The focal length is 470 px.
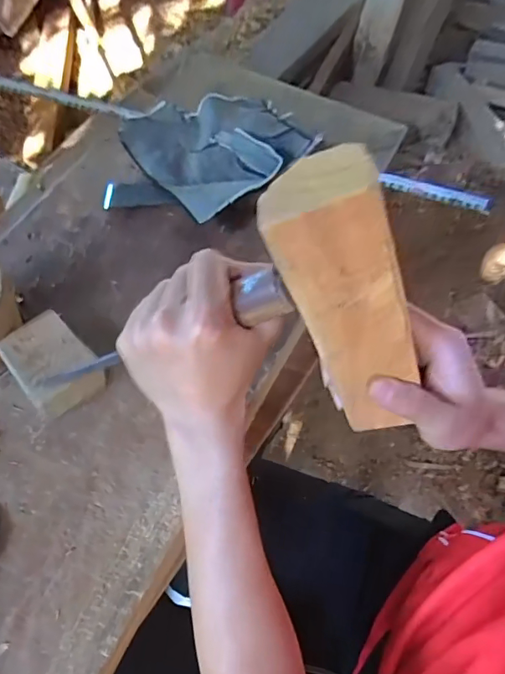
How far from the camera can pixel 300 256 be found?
26.5 cm

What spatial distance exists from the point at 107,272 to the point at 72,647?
38.2 centimetres

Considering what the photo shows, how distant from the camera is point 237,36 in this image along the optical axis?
2.12m

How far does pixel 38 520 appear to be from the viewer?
1.153ft

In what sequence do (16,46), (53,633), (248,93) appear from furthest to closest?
(16,46) > (248,93) > (53,633)

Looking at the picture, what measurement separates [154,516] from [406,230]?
1599 millimetres

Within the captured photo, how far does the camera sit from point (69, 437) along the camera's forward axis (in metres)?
0.41

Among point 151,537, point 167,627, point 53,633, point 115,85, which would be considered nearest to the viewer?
point 53,633

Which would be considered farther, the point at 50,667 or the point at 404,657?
the point at 404,657

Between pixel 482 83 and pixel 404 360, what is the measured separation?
219.2 cm

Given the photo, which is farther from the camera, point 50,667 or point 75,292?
point 75,292

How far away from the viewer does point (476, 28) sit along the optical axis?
2368mm

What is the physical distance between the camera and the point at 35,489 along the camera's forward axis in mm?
369

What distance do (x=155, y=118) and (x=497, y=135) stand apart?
5.760ft

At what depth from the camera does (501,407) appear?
1.311ft

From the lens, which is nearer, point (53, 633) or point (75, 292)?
point (53, 633)

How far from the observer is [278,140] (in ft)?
2.22

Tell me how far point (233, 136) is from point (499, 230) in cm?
148.2

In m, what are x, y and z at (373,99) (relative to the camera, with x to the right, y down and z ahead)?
(0.394, -0.794, 2.175)

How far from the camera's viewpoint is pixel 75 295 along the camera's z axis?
1.676 feet

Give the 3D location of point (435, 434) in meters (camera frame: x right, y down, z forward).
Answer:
(0.125, 0.077, 0.358)

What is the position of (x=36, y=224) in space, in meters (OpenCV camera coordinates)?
(-0.255, -0.121, 0.562)

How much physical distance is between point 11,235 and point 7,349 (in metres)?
0.19
